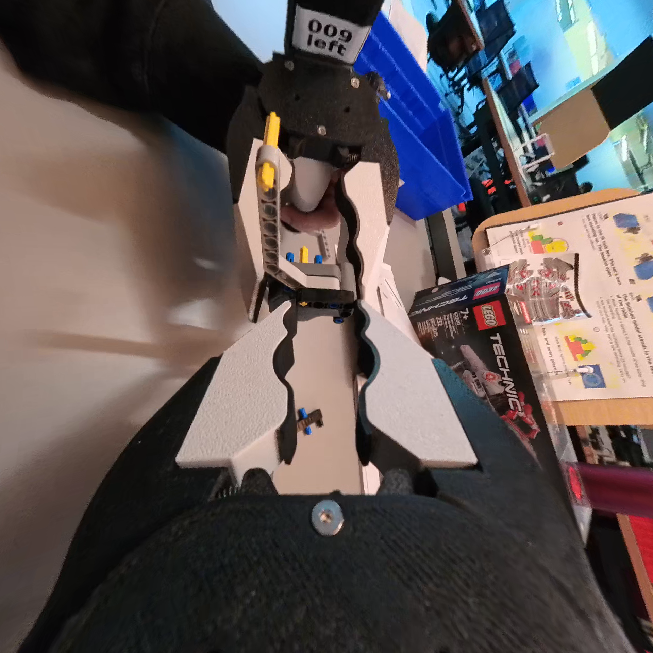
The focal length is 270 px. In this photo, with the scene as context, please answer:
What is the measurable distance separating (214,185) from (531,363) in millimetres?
379

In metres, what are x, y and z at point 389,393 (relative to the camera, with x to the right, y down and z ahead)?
(0.018, 0.019, 0.080)

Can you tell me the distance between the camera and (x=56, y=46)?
0.543ft

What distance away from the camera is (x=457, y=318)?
1.160 feet

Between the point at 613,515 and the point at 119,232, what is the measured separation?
207.3 cm

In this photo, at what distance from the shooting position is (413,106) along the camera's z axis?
0.518m

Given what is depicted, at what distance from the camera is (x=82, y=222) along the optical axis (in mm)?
178

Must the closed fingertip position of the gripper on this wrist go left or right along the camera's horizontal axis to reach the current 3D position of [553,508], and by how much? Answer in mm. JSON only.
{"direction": "right", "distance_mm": 45}

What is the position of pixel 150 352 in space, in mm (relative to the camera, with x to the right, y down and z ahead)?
(-119, 18, 186)

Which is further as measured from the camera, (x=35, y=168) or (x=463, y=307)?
(x=463, y=307)

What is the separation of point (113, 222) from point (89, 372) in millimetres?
104

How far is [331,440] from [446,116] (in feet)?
2.047

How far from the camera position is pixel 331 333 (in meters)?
0.308

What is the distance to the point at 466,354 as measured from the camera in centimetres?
34.5

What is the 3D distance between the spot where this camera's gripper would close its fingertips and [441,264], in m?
0.506

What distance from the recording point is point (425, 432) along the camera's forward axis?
0.069 metres

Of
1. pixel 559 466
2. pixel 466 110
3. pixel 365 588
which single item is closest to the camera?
pixel 365 588

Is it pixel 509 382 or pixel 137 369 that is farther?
pixel 509 382

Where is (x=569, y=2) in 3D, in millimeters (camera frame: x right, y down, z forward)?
(3735, -4981, 4217)

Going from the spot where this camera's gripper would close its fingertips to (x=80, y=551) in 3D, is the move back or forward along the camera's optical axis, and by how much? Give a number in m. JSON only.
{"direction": "back", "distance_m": 0.104}

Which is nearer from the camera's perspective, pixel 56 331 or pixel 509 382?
pixel 56 331

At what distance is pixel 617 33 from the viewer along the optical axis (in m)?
4.141

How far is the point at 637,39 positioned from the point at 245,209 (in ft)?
24.263

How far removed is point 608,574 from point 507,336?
5.909 ft

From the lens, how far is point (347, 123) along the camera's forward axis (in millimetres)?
164

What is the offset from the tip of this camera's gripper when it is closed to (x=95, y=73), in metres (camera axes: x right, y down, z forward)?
(-0.152, -0.152, 0.027)

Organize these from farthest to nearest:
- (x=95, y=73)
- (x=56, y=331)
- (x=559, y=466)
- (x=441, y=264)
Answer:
(x=441, y=264) → (x=559, y=466) → (x=95, y=73) → (x=56, y=331)
